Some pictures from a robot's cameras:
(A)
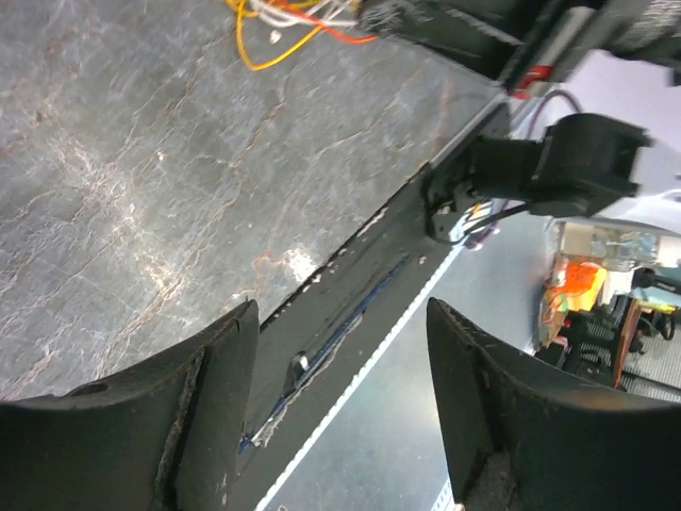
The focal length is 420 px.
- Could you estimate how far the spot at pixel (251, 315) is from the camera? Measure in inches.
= 5.4
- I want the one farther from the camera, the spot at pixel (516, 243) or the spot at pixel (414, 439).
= spot at pixel (516, 243)
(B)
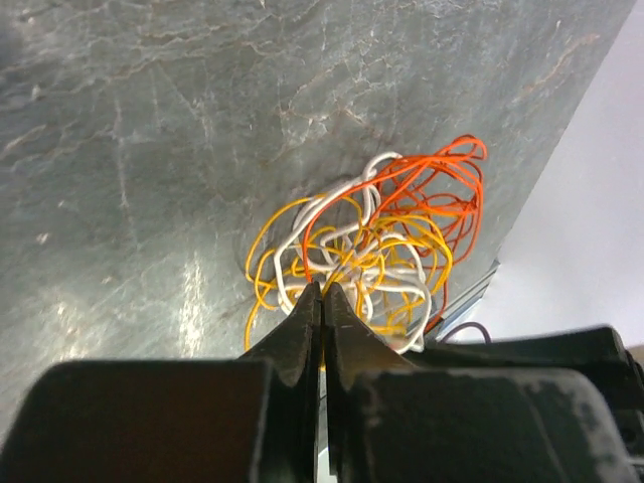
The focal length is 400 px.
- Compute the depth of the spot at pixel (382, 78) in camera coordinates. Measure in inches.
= 7.1
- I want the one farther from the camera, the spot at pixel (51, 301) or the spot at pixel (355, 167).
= spot at pixel (355, 167)
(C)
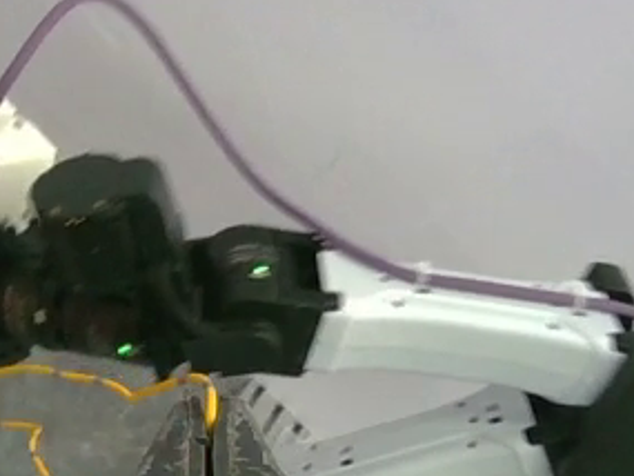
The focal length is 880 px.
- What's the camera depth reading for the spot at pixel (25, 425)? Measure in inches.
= 27.2
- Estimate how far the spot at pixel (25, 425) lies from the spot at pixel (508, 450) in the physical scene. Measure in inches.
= 15.1
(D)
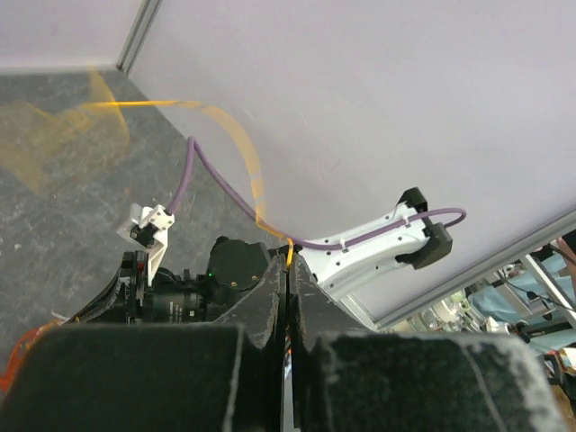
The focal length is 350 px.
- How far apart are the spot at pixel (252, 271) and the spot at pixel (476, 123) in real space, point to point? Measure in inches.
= 23.3
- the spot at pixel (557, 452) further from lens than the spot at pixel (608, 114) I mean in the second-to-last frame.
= no
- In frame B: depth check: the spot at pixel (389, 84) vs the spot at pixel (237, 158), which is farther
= spot at pixel (389, 84)
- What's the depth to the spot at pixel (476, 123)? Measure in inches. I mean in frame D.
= 27.8
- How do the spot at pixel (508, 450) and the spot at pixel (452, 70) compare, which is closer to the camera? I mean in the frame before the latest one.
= spot at pixel (508, 450)
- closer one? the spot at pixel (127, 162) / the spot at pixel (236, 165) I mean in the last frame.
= spot at pixel (127, 162)
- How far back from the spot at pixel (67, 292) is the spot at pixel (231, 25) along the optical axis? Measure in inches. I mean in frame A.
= 1.3
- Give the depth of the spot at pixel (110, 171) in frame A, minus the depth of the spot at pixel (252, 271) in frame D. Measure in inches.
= -6.6
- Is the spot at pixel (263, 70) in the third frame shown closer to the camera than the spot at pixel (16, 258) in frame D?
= no
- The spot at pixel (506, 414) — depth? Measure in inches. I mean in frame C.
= 22.7
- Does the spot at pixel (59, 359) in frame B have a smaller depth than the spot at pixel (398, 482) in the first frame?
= yes
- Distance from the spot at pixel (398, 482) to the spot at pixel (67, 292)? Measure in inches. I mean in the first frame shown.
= 17.0
